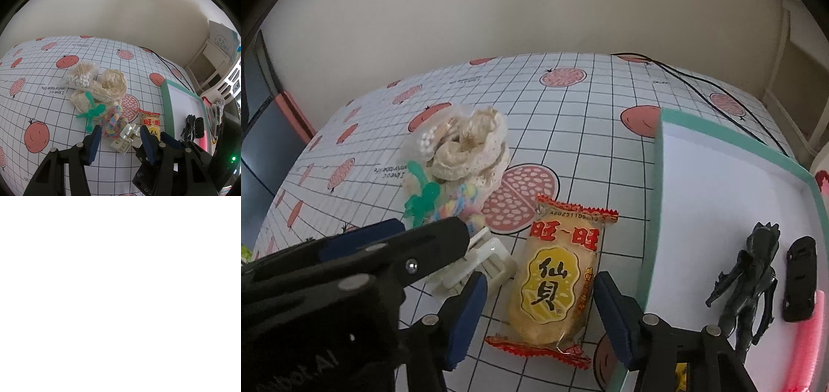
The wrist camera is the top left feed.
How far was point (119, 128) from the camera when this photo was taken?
5.69 inches

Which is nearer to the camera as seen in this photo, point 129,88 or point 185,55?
point 129,88

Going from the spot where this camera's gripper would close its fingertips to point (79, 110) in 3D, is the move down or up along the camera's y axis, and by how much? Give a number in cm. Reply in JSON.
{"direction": "up", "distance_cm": 2.3}

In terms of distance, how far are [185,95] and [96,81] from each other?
1.020 ft

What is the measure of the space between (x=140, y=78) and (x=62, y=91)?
0.21 m

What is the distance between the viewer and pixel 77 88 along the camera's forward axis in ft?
0.54

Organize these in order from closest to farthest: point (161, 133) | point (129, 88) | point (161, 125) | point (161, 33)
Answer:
1. point (161, 133)
2. point (161, 125)
3. point (129, 88)
4. point (161, 33)

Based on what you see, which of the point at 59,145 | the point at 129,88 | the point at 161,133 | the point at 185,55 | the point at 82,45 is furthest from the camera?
the point at 185,55

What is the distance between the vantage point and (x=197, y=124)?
0.22 meters

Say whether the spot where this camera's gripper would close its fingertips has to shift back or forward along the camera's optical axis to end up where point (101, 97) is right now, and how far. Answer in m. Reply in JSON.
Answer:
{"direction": "forward", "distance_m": 0.025}

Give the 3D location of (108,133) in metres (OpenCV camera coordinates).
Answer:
(-0.019, 0.045, 0.138)

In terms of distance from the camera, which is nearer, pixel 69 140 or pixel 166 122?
pixel 69 140

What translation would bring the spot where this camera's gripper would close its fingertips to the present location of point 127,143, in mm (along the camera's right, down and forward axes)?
(12, 26, 1)

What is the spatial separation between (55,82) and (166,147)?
24.2cm

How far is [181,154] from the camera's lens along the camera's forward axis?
62 millimetres

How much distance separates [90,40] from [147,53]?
25.8 cm

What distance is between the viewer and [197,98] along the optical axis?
0.28 metres

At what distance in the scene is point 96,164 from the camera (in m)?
0.13

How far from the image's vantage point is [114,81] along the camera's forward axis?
0.17 meters

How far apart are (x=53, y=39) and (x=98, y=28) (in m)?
0.23

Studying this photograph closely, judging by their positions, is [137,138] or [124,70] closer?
[137,138]

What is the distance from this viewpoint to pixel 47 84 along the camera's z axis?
169 mm

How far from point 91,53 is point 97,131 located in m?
0.26

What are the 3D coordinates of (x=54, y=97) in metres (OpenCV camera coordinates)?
(-0.140, -0.013, 0.162)

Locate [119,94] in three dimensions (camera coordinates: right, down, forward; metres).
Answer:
(-0.001, -0.016, 0.161)

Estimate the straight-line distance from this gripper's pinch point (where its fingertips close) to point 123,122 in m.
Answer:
0.02

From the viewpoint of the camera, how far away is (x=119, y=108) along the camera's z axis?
0.506 ft
